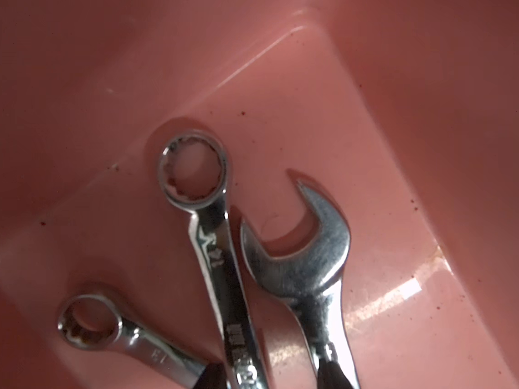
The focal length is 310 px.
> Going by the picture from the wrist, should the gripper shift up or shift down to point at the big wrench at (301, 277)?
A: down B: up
B
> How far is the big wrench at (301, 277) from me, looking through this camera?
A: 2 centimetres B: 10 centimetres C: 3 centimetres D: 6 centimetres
B
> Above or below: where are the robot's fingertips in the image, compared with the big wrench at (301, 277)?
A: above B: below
B
